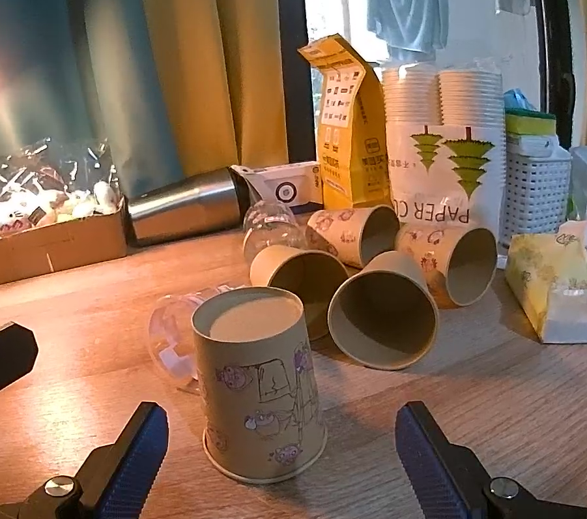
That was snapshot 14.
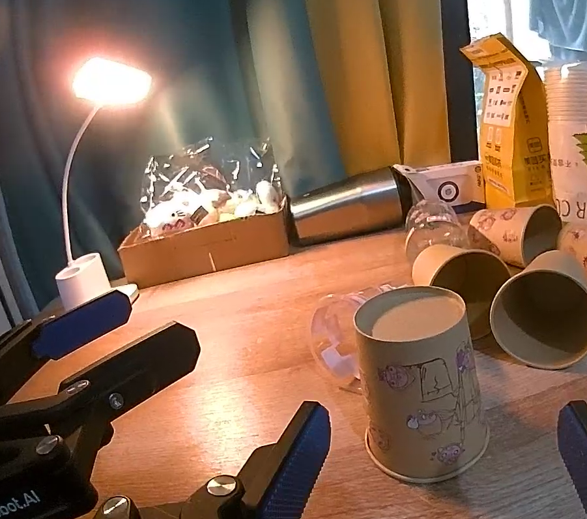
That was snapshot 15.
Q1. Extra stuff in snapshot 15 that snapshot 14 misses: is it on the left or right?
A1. left

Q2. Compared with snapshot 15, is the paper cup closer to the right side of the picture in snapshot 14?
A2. no

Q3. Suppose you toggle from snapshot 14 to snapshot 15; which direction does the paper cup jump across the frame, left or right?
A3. right

